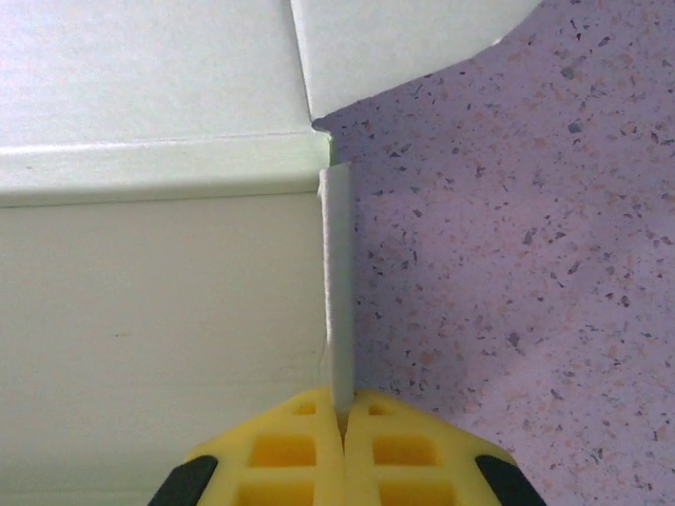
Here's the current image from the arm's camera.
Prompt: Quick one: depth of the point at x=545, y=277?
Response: ~5.0 in.

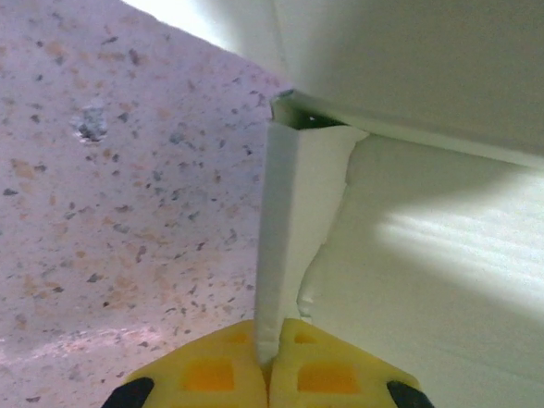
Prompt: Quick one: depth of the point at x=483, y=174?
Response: ~4.4 in.

